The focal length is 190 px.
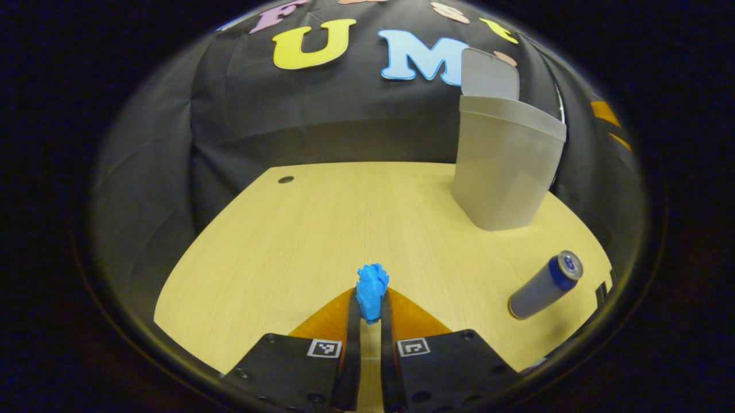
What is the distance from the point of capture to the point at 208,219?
887mm

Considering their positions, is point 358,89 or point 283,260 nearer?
point 283,260

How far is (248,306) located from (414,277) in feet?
0.86

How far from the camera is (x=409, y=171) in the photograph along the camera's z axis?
645 millimetres

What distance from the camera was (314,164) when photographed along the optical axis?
750 mm

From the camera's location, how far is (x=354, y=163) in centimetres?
72.8

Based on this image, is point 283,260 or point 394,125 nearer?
point 283,260

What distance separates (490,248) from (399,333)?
320 mm

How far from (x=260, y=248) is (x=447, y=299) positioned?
34.2cm

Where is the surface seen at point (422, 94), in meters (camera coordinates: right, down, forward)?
(0.222, -0.526, 0.556)

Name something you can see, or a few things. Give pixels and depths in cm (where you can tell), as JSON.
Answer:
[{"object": "blue crumpled paper", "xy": [371, 289], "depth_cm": 12.4}, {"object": "pop can", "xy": [545, 285]}, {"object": "grey garbage bin", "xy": [505, 166], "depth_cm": 26.2}]

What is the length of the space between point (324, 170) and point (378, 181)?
0.23m

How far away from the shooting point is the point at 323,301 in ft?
0.73

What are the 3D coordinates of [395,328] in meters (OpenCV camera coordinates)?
(0.016, 0.071, 0.079)

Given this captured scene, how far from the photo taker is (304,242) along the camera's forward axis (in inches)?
13.07

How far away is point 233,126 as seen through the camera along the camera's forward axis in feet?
1.99

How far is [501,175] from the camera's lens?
0.28 m
